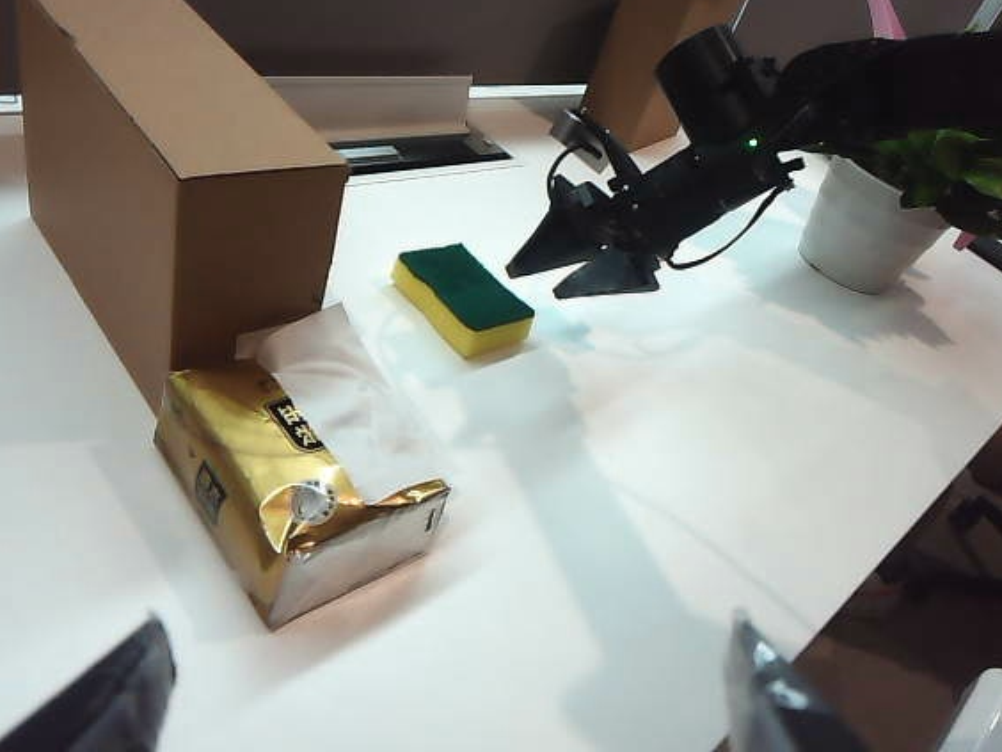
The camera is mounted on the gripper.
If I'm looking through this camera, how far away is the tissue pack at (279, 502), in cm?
That's 39.0 cm.
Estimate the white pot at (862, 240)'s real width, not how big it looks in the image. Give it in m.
roughly 0.124 m
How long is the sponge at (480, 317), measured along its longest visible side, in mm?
About 110 mm.
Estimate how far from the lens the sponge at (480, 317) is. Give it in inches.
24.4 in or so.
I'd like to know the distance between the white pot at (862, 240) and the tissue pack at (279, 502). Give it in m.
My estimate is 0.742 m.
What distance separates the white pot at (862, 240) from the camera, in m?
The depth is 0.909 m.
